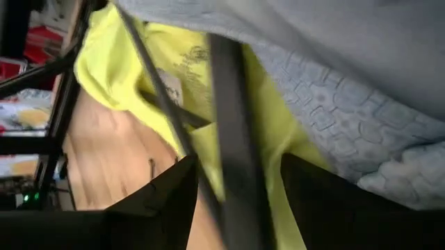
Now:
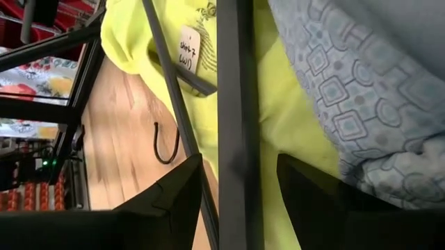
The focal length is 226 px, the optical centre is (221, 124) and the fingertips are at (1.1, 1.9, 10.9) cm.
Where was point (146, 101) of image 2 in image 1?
[132, 125]
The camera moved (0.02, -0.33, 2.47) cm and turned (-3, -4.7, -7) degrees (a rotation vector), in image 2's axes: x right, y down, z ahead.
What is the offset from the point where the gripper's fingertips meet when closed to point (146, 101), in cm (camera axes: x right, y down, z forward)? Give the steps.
Match in image 1: (132, 125)
Lens distortion: small
Corrected for the turn = (132, 125) rotated by (3, 4.7, 7) degrees = (154, 104)
Parallax in x = 154 - 146 = 8 px, too small to triangulate
Depth by eye ≈ 28.1 cm
Right of the camera = (x - centre x) · depth / focal length = (146 - 221) · 28.1 / 226 = -9.3 cm
Down from the camera = (y - centre y) · depth / focal length = (101 - 124) · 28.1 / 226 = -2.9 cm
From the fingertips = (right, down, depth) - fingertips = (-9.3, -2.9, 28.1) - (1.1, 1.9, 10.9) = (-10.4, -4.8, 17.2) cm
Would closing now pinch that exact spot? no
